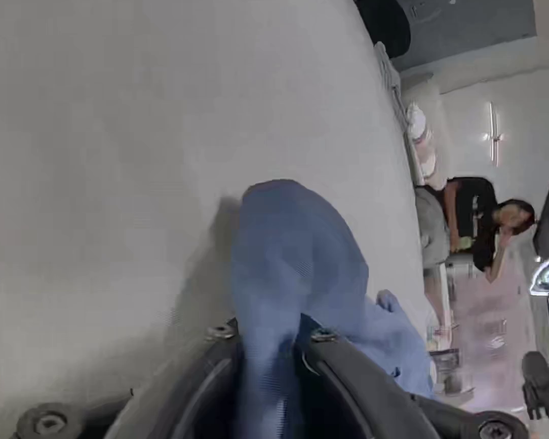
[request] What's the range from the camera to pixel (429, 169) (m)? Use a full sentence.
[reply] Pixel (429, 169) has a depth from the camera of 3.099 metres.
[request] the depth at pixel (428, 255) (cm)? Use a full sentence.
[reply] Along the camera's viewing axis, pixel (428, 255) is 111.0 centimetres out.
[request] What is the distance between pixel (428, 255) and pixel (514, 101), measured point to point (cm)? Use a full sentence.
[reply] The segment joining pixel (428, 255) and pixel (514, 101) has a length of 315.0 centimetres.
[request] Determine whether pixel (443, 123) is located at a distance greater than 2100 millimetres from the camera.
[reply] Yes
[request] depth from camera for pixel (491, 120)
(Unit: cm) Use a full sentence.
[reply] From the viewpoint of this photo, pixel (491, 120) is 286.5 centimetres away.
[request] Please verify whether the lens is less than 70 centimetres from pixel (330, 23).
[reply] Yes
